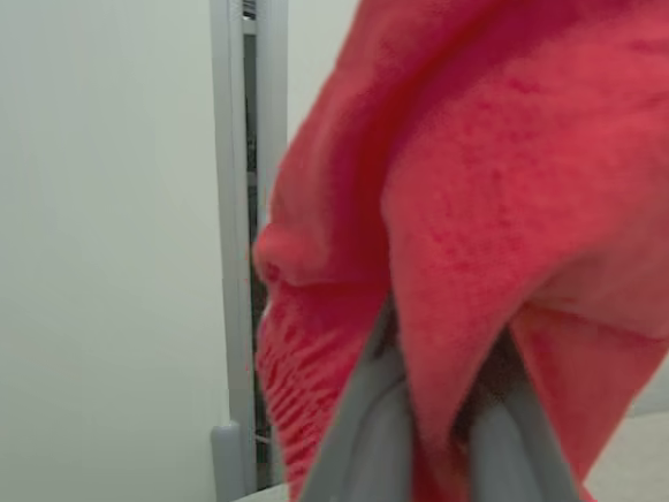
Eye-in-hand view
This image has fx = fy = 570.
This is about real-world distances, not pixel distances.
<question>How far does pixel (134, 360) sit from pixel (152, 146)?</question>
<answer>27.4 cm.</answer>
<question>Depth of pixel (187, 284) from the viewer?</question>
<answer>74.2 cm.</answer>
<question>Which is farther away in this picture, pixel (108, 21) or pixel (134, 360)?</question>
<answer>Pixel (134, 360).</answer>
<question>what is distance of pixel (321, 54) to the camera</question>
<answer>67.0 cm.</answer>
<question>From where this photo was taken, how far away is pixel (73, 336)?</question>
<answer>73.6 cm.</answer>
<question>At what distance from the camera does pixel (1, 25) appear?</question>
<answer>60.8 cm.</answer>
